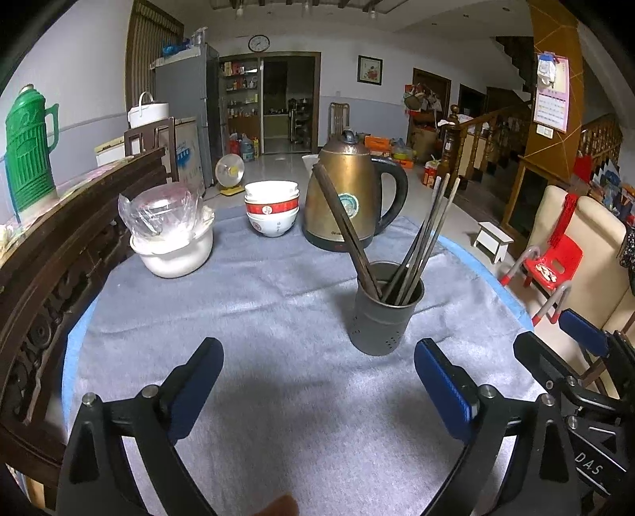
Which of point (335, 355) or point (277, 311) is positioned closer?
point (335, 355)

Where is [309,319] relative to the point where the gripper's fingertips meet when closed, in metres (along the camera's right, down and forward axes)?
(-0.011, 0.035, 0.225)

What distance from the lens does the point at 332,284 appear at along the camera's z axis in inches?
16.50

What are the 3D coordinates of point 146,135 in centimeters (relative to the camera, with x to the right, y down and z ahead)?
(-104.5, -84.0, 104.3)

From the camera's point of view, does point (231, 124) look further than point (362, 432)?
Yes

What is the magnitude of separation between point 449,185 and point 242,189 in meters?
2.575

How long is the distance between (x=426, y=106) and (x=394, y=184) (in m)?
2.780

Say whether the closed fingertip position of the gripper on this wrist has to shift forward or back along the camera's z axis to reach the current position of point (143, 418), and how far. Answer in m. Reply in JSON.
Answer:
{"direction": "back", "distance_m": 0.085}

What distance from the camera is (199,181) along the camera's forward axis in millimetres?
2202

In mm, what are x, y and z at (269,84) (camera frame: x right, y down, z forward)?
(-894, -3563, 3557)

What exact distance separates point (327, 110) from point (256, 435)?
476.0cm

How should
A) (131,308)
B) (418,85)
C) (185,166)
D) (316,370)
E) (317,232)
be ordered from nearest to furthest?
(316,370)
(131,308)
(317,232)
(185,166)
(418,85)

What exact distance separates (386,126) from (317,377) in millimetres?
5004

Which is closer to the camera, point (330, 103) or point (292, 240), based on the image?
point (292, 240)

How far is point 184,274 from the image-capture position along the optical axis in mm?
418

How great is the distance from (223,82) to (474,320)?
171.61 inches

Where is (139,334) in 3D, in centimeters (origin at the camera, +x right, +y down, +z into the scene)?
(-28.1, 9.9, 30.3)

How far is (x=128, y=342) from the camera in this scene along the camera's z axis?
0.288 meters

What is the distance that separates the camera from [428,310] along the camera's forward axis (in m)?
0.372

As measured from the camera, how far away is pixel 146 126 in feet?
3.351

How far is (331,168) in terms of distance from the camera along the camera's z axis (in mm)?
420

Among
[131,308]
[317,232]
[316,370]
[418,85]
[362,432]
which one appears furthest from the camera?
[418,85]

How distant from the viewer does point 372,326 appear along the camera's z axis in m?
0.274

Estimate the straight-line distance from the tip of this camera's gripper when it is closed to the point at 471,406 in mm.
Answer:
89

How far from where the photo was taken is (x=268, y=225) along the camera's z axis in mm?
493

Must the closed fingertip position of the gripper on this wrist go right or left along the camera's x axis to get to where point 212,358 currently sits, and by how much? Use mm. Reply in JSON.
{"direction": "left", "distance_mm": 42}

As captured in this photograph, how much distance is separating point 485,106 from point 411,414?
6.258m
